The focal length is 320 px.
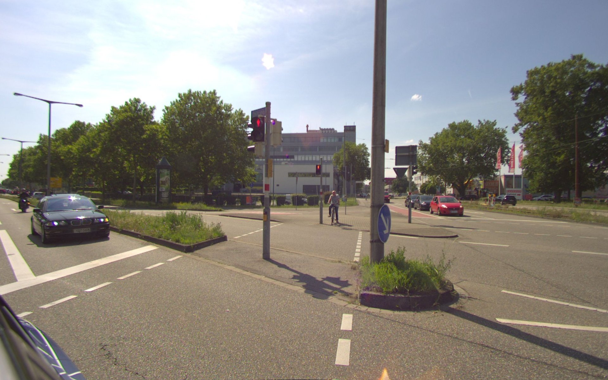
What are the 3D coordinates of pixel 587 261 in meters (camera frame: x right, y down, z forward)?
(6.56, 1.61, 7.19)

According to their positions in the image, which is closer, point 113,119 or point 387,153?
point 387,153

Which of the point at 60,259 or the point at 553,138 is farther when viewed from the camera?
the point at 553,138

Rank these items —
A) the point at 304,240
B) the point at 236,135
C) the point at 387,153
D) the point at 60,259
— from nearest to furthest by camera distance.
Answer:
the point at 387,153
the point at 60,259
the point at 304,240
the point at 236,135

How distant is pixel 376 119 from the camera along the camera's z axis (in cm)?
497

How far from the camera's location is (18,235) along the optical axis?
37.5 ft

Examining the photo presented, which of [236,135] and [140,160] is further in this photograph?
[236,135]

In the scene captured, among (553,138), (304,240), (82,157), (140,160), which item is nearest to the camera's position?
(304,240)

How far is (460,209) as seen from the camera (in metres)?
22.6

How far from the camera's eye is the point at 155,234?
9.40 meters

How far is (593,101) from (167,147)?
191ft

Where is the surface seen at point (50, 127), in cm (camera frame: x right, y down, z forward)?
(-2384, -575, 3026)

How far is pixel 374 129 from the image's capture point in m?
4.98

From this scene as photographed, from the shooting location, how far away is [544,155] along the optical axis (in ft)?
169

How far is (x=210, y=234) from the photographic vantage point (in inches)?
364

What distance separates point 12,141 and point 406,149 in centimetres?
6539

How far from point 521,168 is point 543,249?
62271 millimetres

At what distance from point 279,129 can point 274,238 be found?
4.79m

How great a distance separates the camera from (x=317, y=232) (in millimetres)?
13197

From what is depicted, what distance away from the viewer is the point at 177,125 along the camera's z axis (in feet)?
146

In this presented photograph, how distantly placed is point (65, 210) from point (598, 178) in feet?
213

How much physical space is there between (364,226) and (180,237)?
10.1 metres

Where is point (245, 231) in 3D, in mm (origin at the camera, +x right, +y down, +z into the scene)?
(-2149, 1654, 12531)
